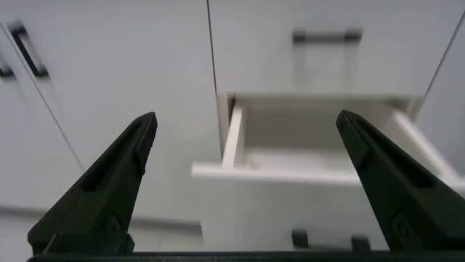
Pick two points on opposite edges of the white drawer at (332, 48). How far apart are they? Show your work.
Actual size ≈ 37.0 cm
Endpoints: (213, 48), (445, 48)
Size in the image = 445 − 213 = 232 px
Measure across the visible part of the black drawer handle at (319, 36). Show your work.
Actual size ≈ 10.7 cm
Endpoints: (292, 37), (361, 36)
Size in the image = √((361 − 292)² + (37 − 36)²) = 69 px
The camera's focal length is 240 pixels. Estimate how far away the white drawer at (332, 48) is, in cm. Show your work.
Depth = focal length × actual size / size in the image = 240 × 37.0 / 232 = 38.3 cm
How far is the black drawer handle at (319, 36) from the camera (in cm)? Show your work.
Depth = focal length × actual size / size in the image = 240 × 10.7 / 69 = 37.2 cm
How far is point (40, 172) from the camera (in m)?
0.618
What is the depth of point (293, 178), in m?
0.254
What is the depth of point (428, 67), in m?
0.385
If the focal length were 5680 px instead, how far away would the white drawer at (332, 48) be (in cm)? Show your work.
Depth = focal length × actual size / size in the image = 5680 × 37.0 / 232 = 905.9 cm
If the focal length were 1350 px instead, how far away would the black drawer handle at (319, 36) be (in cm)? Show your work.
Depth = focal length × actual size / size in the image = 1350 × 10.7 / 69 = 209.3 cm
